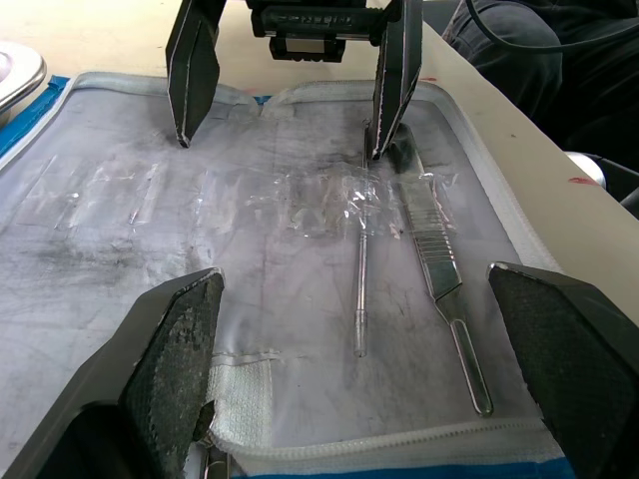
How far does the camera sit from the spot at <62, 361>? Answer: approximately 8.5 cm
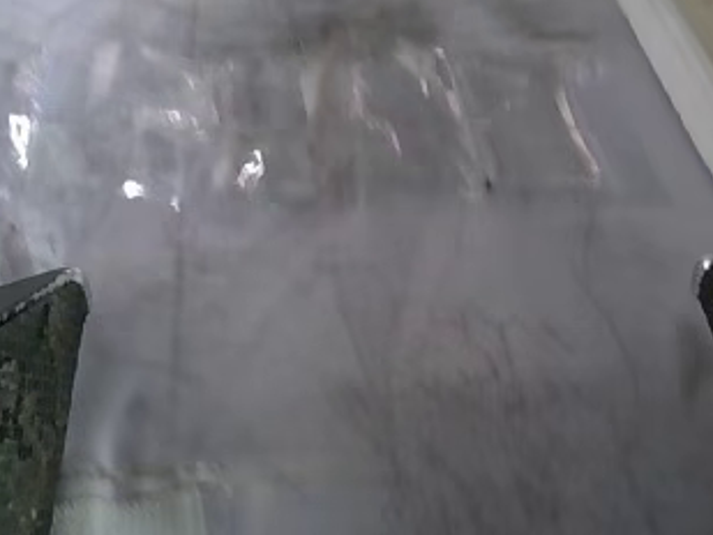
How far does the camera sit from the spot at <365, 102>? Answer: approximately 12.8 cm
